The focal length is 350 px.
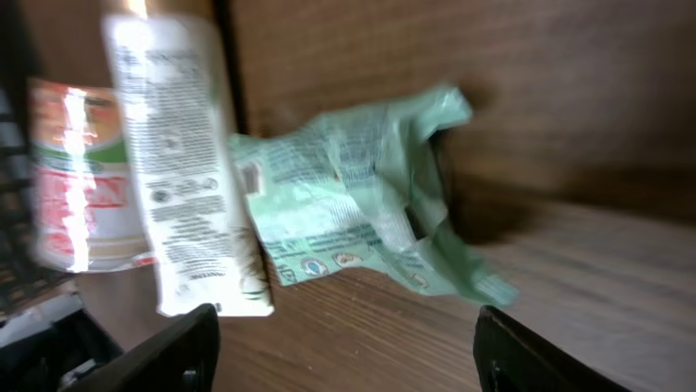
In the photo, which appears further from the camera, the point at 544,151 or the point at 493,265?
the point at 493,265

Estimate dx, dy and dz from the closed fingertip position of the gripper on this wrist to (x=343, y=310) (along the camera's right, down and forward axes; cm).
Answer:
(-0.1, 3.1, 10.5)

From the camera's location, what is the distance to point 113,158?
200mm

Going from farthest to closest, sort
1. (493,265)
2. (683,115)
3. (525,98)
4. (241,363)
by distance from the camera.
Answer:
1. (241,363)
2. (493,265)
3. (525,98)
4. (683,115)

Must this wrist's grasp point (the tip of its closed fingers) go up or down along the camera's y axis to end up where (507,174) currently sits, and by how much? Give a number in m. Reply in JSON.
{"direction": "up", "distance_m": 0.042}

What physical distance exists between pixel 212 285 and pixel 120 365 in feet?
0.572

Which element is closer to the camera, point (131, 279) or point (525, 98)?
point (525, 98)

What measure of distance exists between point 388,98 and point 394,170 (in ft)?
0.139

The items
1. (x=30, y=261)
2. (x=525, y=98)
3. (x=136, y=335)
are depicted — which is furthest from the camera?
(x=136, y=335)

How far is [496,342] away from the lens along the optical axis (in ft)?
0.265

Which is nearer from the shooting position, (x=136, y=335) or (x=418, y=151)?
(x=418, y=151)

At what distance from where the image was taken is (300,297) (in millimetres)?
221

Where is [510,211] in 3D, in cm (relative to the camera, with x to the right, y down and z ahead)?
(5.8, 0.6, 12.3)

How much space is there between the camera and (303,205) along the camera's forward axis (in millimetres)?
136

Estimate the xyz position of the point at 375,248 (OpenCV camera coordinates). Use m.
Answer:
(0.012, 0.021, 0.135)

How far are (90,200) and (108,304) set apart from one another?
0.472m

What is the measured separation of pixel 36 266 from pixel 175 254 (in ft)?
1.088

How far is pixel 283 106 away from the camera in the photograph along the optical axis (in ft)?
0.579

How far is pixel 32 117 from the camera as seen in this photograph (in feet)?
1.297

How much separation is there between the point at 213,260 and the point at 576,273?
186 mm

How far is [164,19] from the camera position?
156 millimetres

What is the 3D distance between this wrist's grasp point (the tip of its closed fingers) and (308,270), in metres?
0.059

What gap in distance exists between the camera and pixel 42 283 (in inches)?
16.64

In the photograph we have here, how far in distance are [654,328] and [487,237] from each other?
54mm

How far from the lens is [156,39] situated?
15.7 cm

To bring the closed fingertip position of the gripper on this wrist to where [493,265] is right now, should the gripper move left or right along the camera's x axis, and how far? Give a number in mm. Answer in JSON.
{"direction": "right", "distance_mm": 57}

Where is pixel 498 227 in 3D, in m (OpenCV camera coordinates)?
(0.056, 0.012, 0.128)
